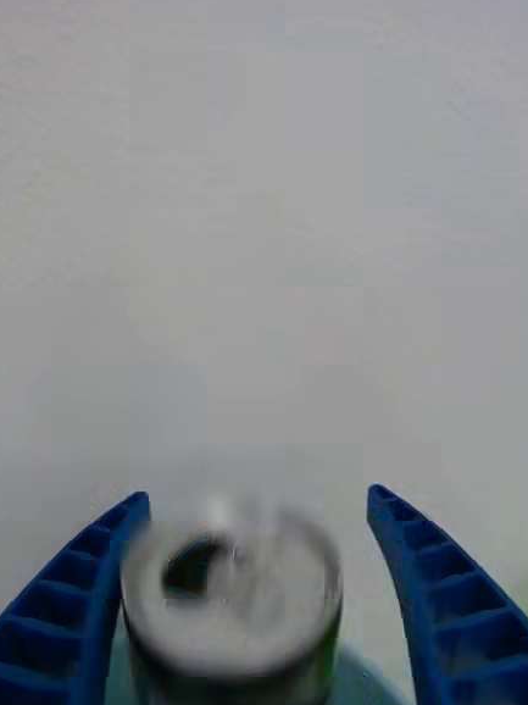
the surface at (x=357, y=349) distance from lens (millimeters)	196
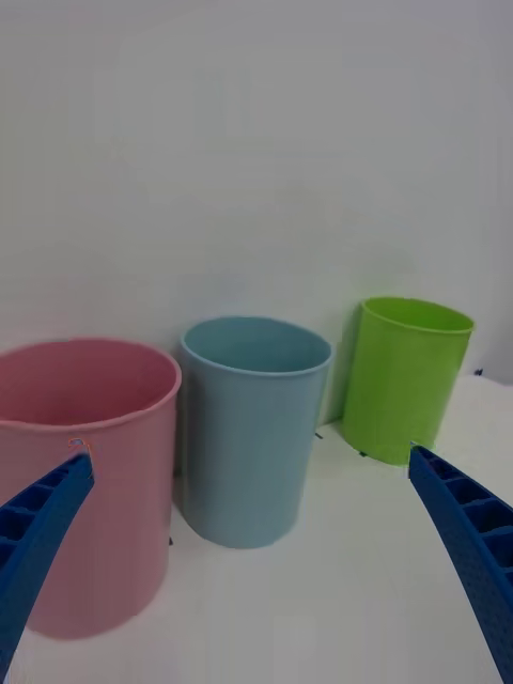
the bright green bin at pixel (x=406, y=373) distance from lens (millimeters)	589
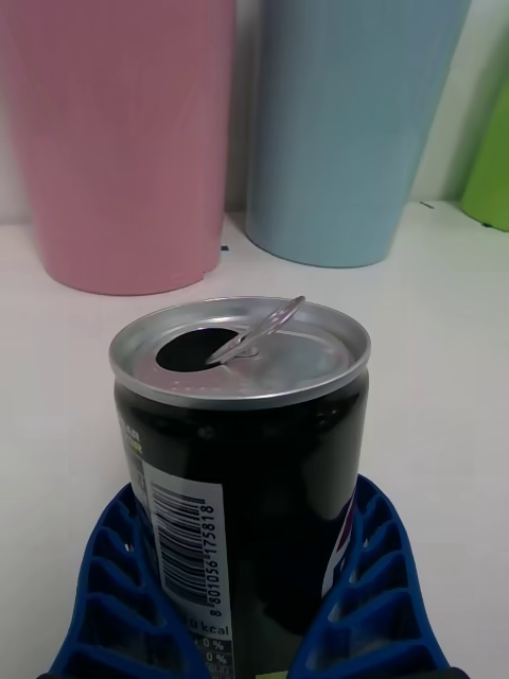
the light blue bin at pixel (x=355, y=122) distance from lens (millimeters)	301
